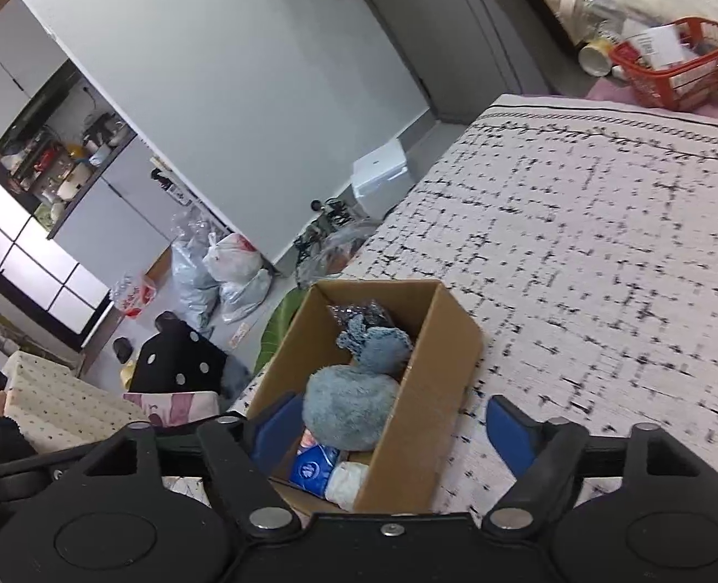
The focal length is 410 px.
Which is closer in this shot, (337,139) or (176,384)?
(176,384)

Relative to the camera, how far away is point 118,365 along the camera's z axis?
2.065 meters

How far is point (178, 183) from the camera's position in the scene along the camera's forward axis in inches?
56.08

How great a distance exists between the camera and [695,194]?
0.964 ft

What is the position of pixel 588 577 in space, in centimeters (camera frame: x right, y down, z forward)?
(2.9, 3.7, 3.7)

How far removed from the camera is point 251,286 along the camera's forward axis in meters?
1.435

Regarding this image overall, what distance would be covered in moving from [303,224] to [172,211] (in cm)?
126.1

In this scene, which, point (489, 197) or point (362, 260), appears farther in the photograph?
point (362, 260)

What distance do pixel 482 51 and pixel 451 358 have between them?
1.196m

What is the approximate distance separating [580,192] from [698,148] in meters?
0.158

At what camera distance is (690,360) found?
0.748 feet

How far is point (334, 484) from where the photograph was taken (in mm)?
319

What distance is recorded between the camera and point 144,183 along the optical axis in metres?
2.127

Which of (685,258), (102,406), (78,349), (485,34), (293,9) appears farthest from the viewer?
(78,349)

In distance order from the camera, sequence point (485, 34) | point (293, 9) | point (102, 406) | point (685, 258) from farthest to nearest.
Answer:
point (293, 9) > point (485, 34) > point (102, 406) > point (685, 258)

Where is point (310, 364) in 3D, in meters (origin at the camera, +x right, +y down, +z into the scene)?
(-0.048, 0.071, 0.398)

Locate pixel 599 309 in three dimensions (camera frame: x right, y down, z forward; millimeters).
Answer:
(204, 15, 306)

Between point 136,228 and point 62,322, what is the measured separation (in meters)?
1.099

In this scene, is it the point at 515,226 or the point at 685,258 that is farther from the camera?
the point at 515,226

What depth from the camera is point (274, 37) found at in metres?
1.154

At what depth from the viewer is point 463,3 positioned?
3.221 ft

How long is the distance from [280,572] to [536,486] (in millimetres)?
46

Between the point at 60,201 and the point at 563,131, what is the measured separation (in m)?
2.533
